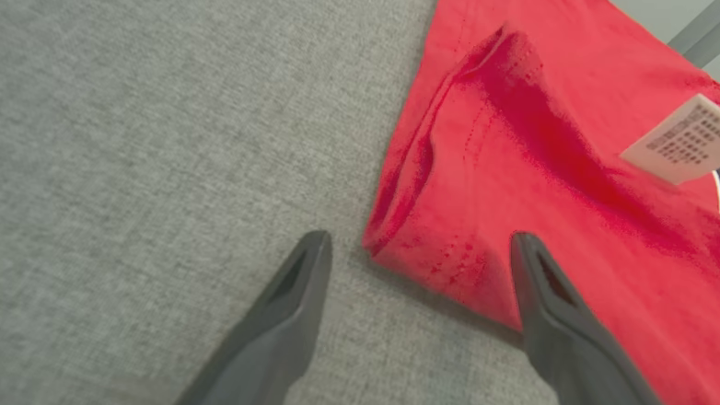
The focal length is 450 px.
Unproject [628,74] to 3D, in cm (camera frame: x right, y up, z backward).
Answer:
(13.2, 6.3, -21.0)

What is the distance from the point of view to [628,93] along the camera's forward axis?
8.02 inches

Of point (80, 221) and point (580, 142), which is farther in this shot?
point (580, 142)

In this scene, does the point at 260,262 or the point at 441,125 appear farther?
the point at 441,125

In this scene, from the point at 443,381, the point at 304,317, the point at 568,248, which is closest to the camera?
the point at 304,317

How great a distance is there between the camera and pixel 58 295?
0.291 feet

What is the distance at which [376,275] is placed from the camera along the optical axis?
112 mm

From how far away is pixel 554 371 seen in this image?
7.7cm

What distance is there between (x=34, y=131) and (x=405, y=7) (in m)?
0.129

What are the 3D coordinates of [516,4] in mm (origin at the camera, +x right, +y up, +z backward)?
(73, 92, -204)

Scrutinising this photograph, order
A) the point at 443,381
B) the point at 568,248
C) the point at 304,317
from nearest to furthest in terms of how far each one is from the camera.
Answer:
the point at 304,317 → the point at 443,381 → the point at 568,248

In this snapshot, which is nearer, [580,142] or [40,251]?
[40,251]

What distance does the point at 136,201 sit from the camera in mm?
102

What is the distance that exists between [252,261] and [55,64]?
0.066 m

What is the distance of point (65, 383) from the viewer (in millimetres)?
82

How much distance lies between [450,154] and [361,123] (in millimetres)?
28

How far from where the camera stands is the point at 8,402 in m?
0.079

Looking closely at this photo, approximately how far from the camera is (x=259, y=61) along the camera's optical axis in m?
0.134

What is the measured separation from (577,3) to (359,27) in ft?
0.455

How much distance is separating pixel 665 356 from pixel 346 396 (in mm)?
96

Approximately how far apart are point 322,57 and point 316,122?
0.089ft

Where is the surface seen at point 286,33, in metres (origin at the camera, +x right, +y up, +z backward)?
(-0.022, 0.052, -0.144)

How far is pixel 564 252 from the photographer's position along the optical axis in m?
0.131
